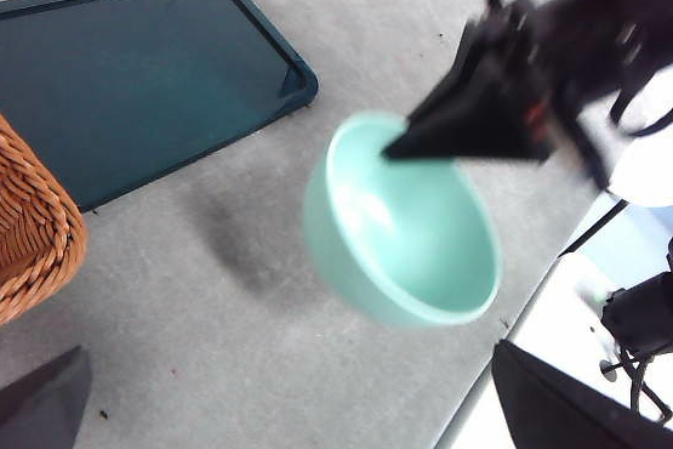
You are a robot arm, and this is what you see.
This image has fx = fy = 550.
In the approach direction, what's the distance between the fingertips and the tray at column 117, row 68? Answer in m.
0.313 m more.

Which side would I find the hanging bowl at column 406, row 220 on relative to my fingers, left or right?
Right for the hanging bowl at column 406, row 220.

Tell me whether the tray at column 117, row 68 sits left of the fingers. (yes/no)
yes

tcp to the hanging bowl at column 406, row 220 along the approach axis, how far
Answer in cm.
24.4 cm or so.

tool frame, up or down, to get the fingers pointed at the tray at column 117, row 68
To aim directly at the tray at column 117, row 68, the end effector must shift, in its own frame, up.

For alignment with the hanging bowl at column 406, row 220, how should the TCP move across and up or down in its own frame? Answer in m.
Move the gripper 0.075 m to the right and 0.055 m down.

